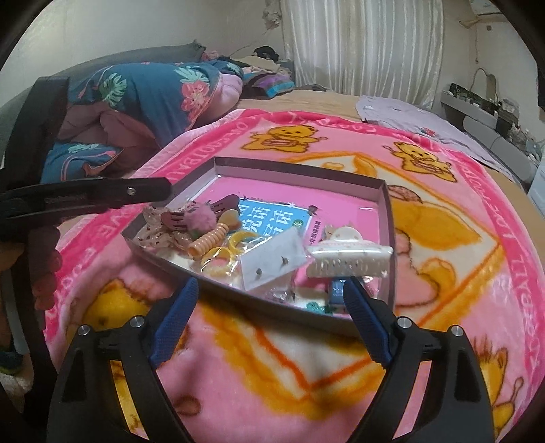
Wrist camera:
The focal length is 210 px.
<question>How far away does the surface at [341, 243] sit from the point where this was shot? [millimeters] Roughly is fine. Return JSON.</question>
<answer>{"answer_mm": 173}</answer>
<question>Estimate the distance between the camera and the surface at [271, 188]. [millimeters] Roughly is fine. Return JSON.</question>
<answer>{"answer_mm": 331}</answer>
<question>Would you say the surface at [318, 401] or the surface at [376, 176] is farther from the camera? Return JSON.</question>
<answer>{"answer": "surface at [376, 176]"}</answer>
